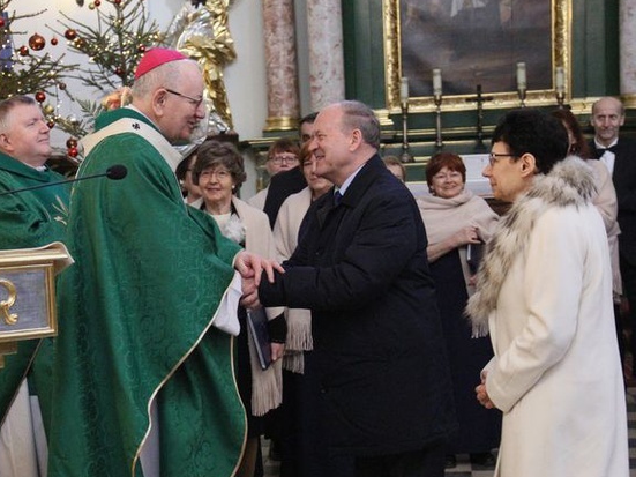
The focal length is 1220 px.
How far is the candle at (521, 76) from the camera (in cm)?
1123.4
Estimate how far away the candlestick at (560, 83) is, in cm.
1122.7
